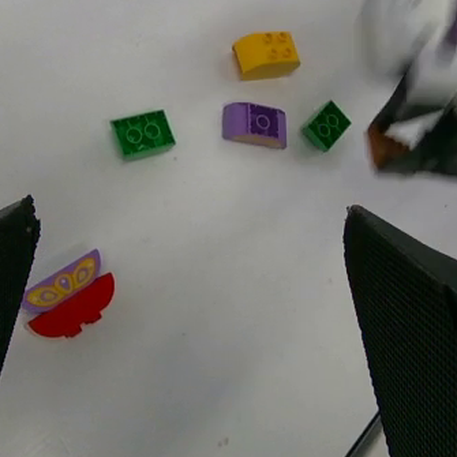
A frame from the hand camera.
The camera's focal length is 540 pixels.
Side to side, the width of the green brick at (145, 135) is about 4.6 cm.
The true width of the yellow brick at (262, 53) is 4.1 cm.
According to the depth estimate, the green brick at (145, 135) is 42.9 cm from the camera.
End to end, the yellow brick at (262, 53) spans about 5.8 cm.
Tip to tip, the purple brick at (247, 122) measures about 5.8 cm.
